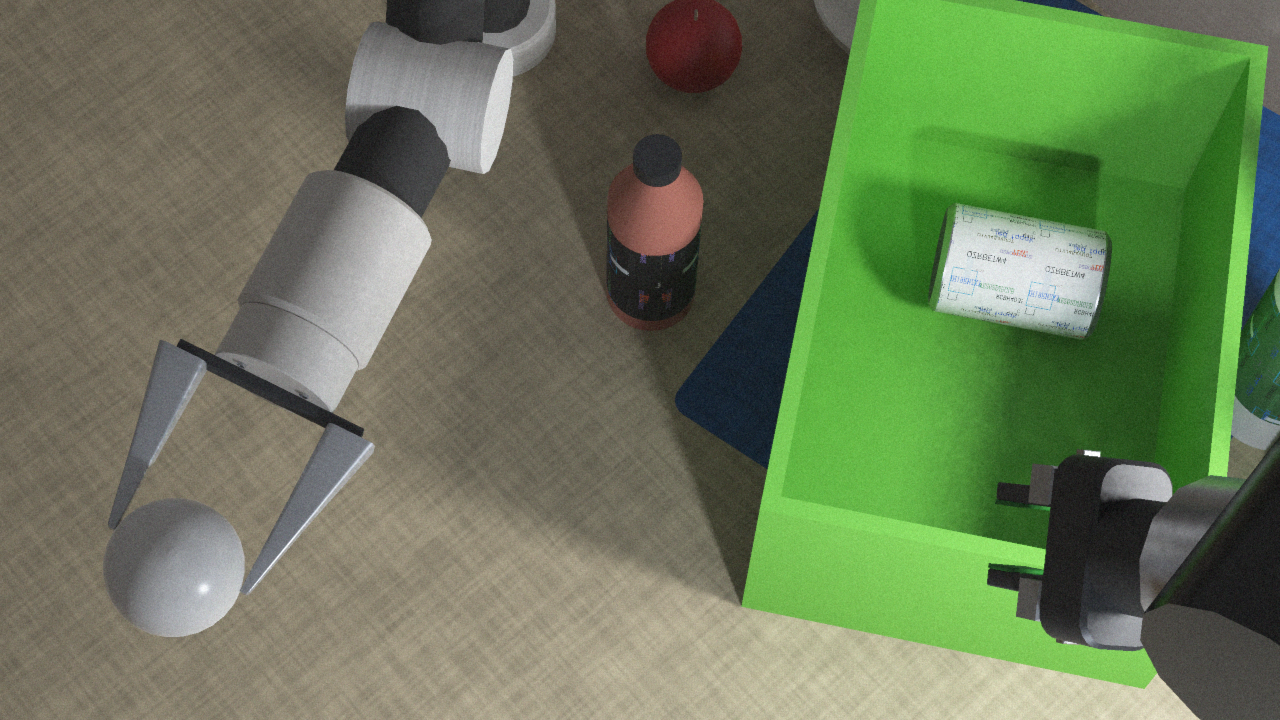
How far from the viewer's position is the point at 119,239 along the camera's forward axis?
4.849 feet

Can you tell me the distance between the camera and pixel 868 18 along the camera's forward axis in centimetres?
136.4

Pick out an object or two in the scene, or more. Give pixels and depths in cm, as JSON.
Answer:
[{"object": "bottle", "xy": [653, 236], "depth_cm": 133.9}, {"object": "can", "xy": [1020, 271], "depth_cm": 139.8}]

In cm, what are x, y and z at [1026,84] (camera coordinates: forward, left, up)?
(143.4, -26.0, 18.5)

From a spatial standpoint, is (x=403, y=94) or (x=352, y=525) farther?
(x=352, y=525)

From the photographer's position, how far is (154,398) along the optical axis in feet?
3.412

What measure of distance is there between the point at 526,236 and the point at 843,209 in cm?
22.3

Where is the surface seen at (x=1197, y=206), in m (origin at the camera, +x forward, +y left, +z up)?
(1.443, -0.377, 0.104)

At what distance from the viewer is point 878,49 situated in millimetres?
1433

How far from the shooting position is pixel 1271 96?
2080 millimetres

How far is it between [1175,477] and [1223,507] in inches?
18.47

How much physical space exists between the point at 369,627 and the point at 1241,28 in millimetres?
1131

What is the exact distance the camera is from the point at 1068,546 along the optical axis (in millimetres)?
967

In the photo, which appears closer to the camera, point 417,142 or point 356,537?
point 417,142

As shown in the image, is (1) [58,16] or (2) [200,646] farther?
(1) [58,16]

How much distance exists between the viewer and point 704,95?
1537mm

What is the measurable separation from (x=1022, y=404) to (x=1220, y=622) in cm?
63.2

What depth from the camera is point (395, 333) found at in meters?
1.451
